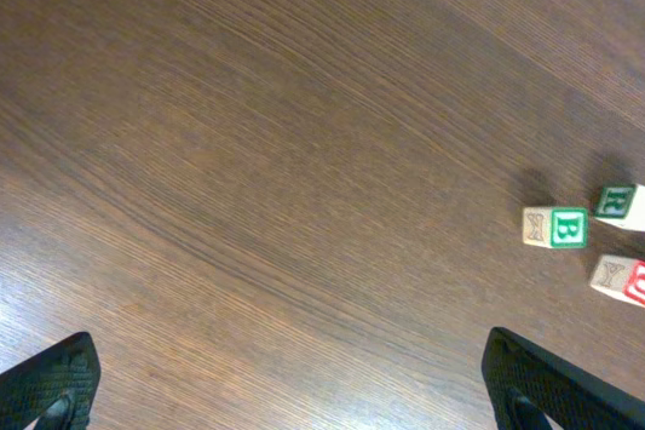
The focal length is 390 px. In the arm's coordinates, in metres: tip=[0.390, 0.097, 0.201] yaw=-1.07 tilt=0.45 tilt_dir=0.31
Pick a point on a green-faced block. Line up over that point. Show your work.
Green-faced block: at (568, 217)
Going straight down, the gripper lands at: (267, 251)
Offset right in the image ≈ 0.226 m
Offset up in the image ≈ 0.028 m
Image right, in the arm's axes = (cos(yaw), sin(yaw)) = (cos(-1.07), sin(-1.07)) = (0.480, -0.877)
Image up, in the arm's axes = (-sin(yaw), cos(yaw)) = (0.877, 0.480)
Move = offset right × image right + offset up × image up = 0.226 × (0.480, -0.877) + 0.028 × (0.877, 0.480) = (0.133, -0.185) m
Target = tip + move = (0.390, 0.097) + (0.133, -0.185) = (0.523, -0.088) m
Distance to move = √(0.133² + (-0.185)²) = 0.228 m
Lined up already (within 0.02 m)? 0.228 ≥ 0.02, so no
